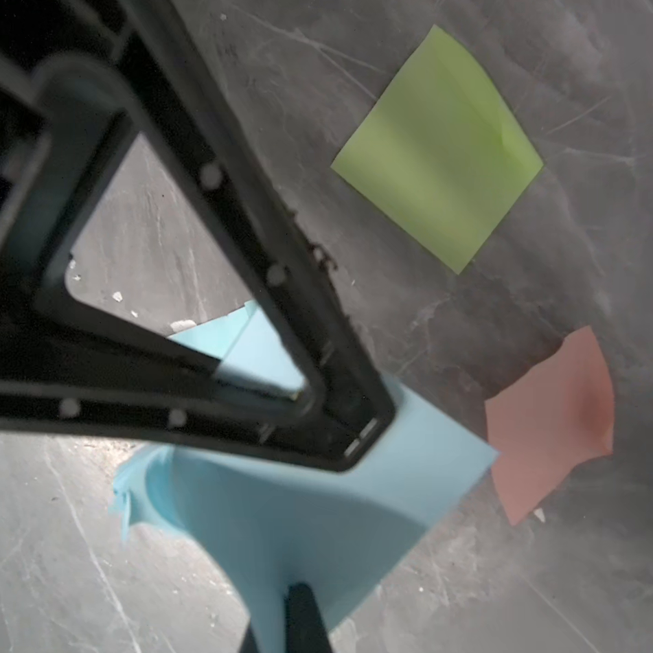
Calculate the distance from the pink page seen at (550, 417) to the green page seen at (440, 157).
11.8 centimeters.
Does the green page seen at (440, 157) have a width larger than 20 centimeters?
No.
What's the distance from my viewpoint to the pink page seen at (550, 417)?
20.3 centimeters.
